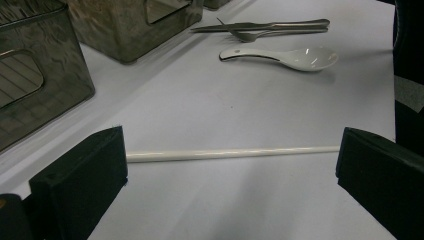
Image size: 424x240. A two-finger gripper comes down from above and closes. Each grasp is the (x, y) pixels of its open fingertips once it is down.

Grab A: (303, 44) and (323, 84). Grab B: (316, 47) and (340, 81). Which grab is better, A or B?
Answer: A

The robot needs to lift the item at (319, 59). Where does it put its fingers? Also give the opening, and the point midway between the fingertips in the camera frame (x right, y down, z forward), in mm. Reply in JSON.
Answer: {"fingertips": [[280, 70], [281, 50]], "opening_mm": 43, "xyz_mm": [84, -74, 265]}

